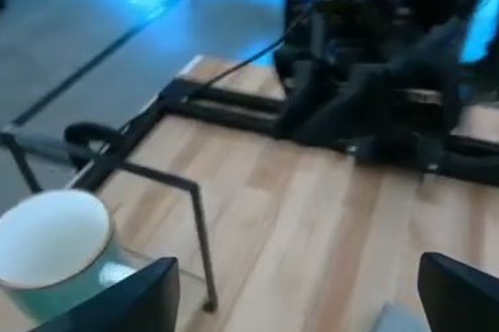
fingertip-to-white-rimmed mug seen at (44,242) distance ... 10.9 inches
